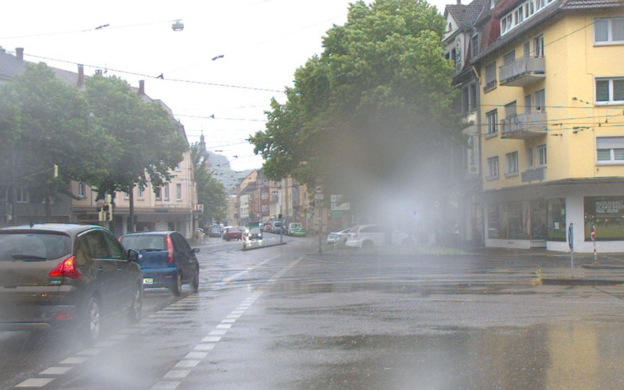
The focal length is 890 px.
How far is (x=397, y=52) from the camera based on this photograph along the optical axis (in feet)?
159

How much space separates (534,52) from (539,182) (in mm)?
6685

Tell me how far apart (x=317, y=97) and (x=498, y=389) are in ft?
177

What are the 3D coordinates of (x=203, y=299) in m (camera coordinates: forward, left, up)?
(19.95, 2.44, -2.24)

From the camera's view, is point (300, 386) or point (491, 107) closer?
point (300, 386)

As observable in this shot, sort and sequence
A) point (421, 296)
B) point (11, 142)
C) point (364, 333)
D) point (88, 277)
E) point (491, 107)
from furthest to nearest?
point (11, 142)
point (491, 107)
point (421, 296)
point (364, 333)
point (88, 277)

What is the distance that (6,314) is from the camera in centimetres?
1101

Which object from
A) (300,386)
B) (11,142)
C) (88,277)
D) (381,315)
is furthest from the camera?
(11,142)

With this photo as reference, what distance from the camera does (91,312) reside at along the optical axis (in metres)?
11.9

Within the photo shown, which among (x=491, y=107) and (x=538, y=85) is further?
(x=491, y=107)

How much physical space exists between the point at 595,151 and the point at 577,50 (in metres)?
4.81

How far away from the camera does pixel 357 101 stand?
51623 mm

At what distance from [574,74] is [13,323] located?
36.6 metres

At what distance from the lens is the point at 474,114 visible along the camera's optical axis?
58.9 m

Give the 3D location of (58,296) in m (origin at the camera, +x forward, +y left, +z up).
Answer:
(11.07, 3.14, -1.20)

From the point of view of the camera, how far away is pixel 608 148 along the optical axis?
42663 mm

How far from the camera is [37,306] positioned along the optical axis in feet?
36.3

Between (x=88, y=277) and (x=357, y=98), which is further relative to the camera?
(x=357, y=98)

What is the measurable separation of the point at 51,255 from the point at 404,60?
3796cm

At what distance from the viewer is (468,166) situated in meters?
57.0

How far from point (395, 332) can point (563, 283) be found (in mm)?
10393

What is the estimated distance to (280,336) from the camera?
511 inches

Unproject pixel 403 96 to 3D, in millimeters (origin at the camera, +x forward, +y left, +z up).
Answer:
(51032, -5258, 5408)
